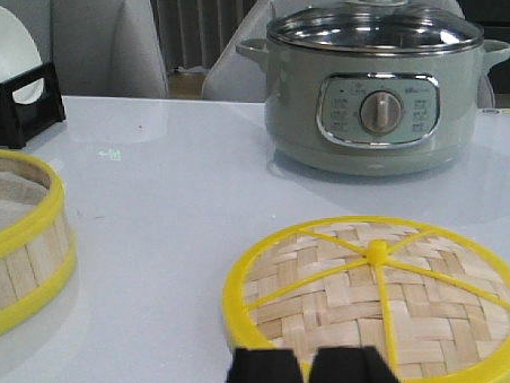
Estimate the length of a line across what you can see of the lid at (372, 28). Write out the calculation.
True size ≈ 22.9 cm
Endpoints: (269, 26), (482, 31)
Size in the image = sqrt((482 - 269)^2 + (31 - 26)^2) = 213 px
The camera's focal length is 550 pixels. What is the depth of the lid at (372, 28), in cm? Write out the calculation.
Depth = focal length * true size / size in the image = 550 * 22.9 / 213 = 59.1 cm
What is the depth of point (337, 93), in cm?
54.1
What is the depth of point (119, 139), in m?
0.718
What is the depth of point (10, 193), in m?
0.493
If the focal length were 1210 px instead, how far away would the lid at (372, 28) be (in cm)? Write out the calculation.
Depth = focal length * true size / size in the image = 1210 * 22.9 / 213 = 130.1 cm
